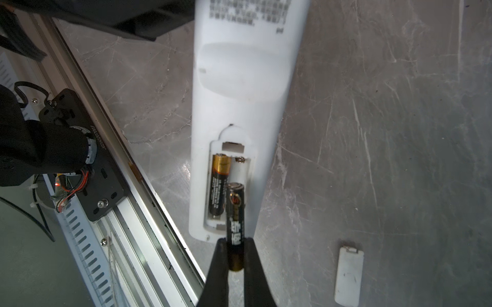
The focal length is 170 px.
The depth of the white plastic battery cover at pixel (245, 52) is 7.7cm.
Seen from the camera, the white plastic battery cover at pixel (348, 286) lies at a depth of 19.2cm.
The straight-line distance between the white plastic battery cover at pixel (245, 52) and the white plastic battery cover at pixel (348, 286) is 24.7cm.
